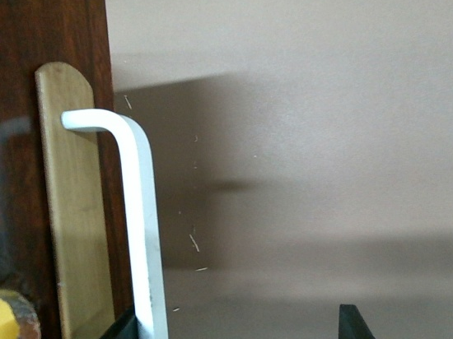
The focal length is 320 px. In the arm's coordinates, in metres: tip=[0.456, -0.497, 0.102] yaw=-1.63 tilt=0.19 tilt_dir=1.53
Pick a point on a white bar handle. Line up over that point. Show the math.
White bar handle: at (130, 137)
Where the gripper would land: (279, 251)
Error right in the picture ≈ -0.035 m
Error up in the picture ≈ 0.087 m
Picture right, in the arm's axes = (cos(yaw), sin(yaw)) = (cos(-1.63), sin(-1.63)) = (-0.059, -0.998)
Picture up, in the arm's axes = (-sin(yaw), cos(yaw)) = (0.998, -0.059)
Move = error right · picture right + error up · picture up = -0.035 · (-0.059, -0.998) + 0.087 · (0.998, -0.059) = (0.089, 0.030) m
Goal = tip + move = (0.456, -0.497) + (0.089, 0.030) = (0.545, -0.467) m
Length of the move = √(0.089² + 0.030²) = 0.094 m
Lined up already (within 0.02 m)? 0.094 ≥ 0.02, so no
